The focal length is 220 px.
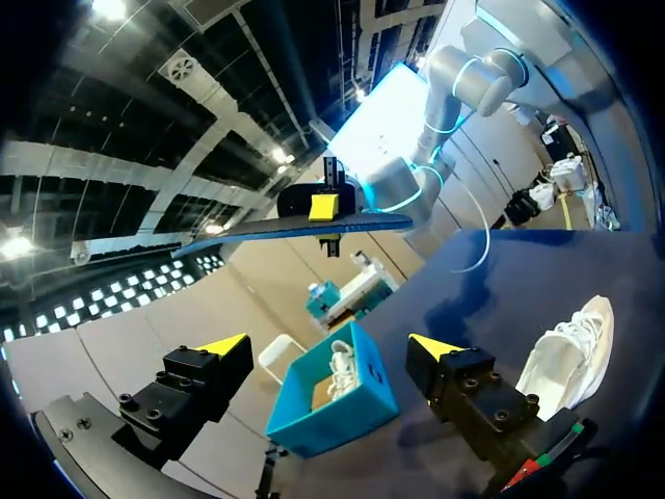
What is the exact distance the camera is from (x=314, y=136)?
589.1 centimetres

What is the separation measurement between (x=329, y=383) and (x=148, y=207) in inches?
196.05

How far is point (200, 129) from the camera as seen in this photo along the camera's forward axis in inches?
123.93

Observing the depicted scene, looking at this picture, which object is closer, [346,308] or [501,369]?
[501,369]

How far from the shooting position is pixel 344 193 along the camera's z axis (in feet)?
0.94

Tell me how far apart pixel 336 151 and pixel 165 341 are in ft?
7.81

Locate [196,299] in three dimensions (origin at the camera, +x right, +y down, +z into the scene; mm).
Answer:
(-1514, 513, 2138)

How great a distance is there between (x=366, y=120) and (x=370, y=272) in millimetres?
1315

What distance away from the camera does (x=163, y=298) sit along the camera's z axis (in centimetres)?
179.2

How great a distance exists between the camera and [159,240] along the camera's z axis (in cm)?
455.2

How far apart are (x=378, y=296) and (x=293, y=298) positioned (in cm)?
113.5

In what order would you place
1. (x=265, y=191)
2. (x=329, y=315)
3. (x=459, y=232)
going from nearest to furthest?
(x=459, y=232) → (x=329, y=315) → (x=265, y=191)

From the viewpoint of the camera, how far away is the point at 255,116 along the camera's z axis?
3.88 m

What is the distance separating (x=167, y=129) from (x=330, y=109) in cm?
435.0

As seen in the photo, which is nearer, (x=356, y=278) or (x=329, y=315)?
(x=329, y=315)

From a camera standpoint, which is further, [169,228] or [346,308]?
[169,228]

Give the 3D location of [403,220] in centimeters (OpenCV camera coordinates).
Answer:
(5.8, -2.7, 16.4)

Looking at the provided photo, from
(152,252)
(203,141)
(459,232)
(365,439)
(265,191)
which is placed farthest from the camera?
(265,191)

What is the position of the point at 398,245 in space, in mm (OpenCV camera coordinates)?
(719, -94, 2234)

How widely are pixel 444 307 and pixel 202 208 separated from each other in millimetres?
6071

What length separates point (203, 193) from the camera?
463.5 centimetres

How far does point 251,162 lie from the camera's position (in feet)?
16.99

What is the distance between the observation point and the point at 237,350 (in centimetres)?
8.3
